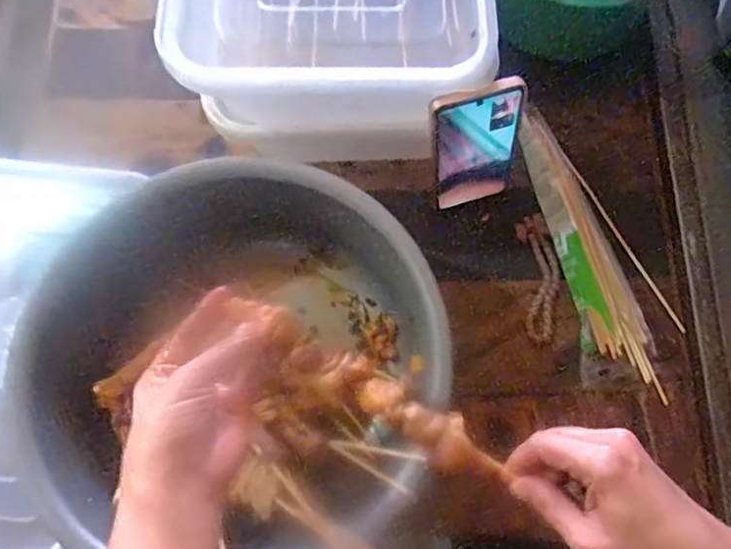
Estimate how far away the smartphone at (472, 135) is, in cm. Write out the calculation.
Edges: (520, 77), (439, 209)
Real size parallel to the image plane ≈ 13.6 cm
Apparent size = √((520 - 439)² + (209 - 77)²) = 155 px
Focal length ≈ 580 px
Depth = focal length · real size / apparent size = 580 · 13.6 / 155 = 50.9 cm
